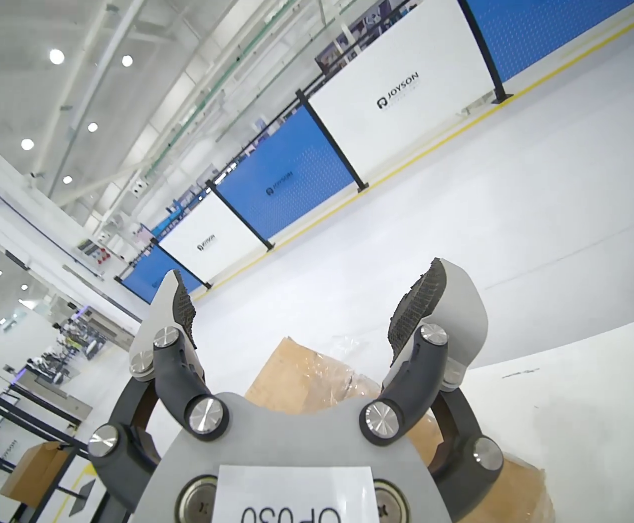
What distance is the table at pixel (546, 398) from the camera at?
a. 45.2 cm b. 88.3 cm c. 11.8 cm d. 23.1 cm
d
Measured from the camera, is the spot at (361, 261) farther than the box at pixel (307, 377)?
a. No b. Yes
b
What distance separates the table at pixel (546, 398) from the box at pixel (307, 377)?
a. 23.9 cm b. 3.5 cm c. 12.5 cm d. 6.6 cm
a
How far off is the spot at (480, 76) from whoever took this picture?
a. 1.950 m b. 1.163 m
a
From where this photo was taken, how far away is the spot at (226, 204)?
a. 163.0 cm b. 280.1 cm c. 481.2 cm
b
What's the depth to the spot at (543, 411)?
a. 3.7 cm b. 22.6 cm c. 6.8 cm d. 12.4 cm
b
